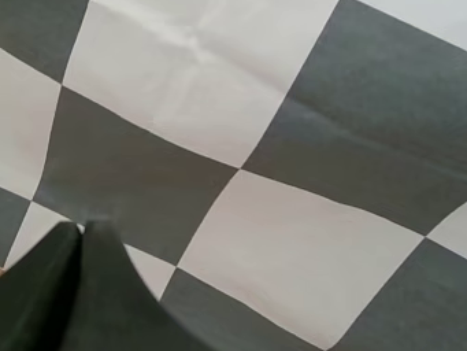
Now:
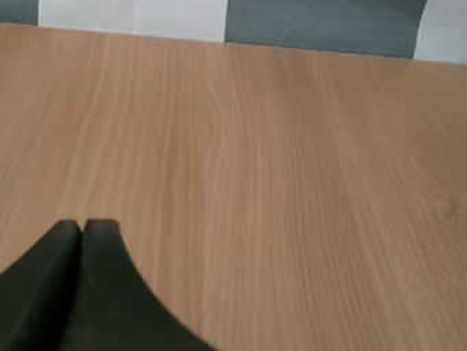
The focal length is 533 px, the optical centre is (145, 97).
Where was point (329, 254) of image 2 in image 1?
out of view
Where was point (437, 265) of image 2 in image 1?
out of view
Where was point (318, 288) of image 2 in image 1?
out of view
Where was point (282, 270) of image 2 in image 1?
out of view
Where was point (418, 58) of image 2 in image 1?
out of view
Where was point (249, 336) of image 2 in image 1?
out of view
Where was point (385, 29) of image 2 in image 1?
out of view
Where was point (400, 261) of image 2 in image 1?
out of view
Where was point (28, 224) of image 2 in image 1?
out of view
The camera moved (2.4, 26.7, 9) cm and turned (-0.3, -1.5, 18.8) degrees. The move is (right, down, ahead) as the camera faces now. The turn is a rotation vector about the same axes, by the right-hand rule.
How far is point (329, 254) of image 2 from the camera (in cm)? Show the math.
Match in image 1: out of view, so can't triangulate
Estimated depth ≈ 26.9 cm
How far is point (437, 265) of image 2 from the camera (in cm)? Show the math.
Match in image 1: out of view, so can't triangulate
Estimated depth ≈ 26.7 cm
